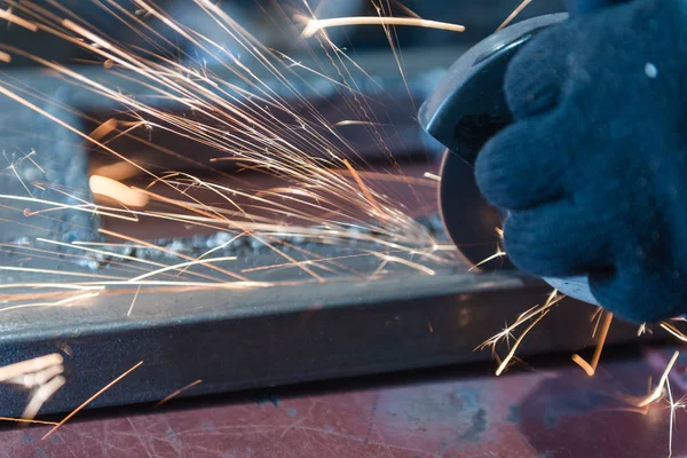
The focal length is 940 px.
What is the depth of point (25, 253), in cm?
52.1
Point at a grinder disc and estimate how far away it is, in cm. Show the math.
Location: (468, 133)
Endpoints: (475, 46), (484, 259)
Span in the image = sqrt((484 - 475)**2 + (259 - 46)**2) = 213 px
Actual span ~ 9.5 cm
Depth = focal length * actual span / span in the image = 940 * 9.5 / 213 = 41.9 cm
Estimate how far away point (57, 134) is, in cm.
60.4
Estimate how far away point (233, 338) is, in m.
0.471
